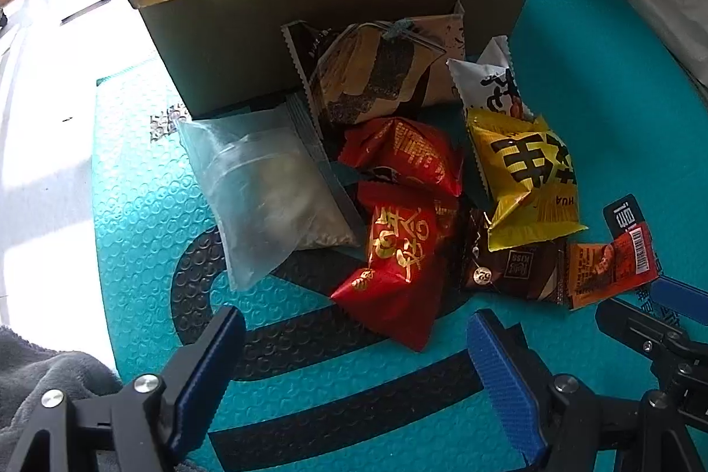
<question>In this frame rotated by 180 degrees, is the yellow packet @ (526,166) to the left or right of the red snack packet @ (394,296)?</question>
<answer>Left.</answer>
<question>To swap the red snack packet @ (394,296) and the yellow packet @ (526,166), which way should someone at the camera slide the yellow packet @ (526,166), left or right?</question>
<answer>Left.</answer>
